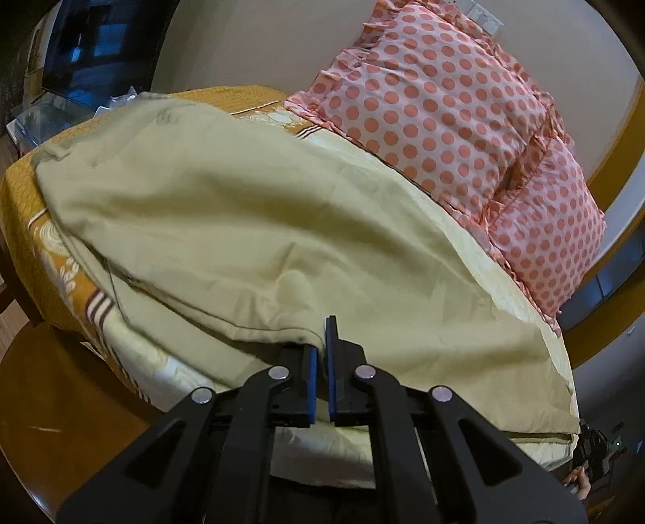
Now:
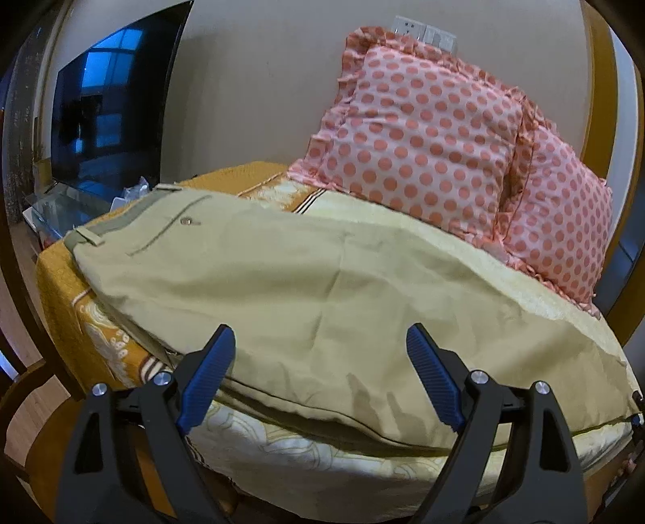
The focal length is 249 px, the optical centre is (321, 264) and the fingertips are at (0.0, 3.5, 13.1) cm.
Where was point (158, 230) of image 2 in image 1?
[130, 137]
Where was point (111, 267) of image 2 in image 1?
[71, 183]
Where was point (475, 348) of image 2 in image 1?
[442, 322]
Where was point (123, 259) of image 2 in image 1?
[85, 172]
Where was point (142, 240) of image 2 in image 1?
[110, 149]
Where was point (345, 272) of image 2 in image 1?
[334, 206]
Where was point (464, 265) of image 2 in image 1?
[447, 240]
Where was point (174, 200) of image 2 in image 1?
[155, 108]
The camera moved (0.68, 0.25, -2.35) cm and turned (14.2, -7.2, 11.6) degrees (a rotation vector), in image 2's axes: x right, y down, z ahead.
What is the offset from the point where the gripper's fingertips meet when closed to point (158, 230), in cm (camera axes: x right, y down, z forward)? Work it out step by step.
In image 1: (130, 137)
Lens distortion: too large to triangulate
Depth by eye ≈ 19.5 cm
Right of the camera ≈ -15.2 cm
Down from the camera ≈ -3.1 cm
From the fingertips = (right, down, depth) − fingertips = (-15.2, -3.1, 19.5) − (0.0, 3.5, 13.1) = (-15.2, -6.6, 6.4) cm
Between the fingers? no
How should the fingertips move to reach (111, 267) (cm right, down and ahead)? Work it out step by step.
In image 1: (71, 183)
Lens distortion: too large to triangulate
Depth by eye ≈ 13.6 cm
Right of the camera ≈ -15.6 cm
Down from the camera ≈ 0.3 cm
From the fingertips = (right, down, depth) − fingertips = (-15.6, 0.3, 13.6) − (0.0, 3.5, 13.1) = (-15.6, -3.2, 0.5) cm
Between the fingers? no
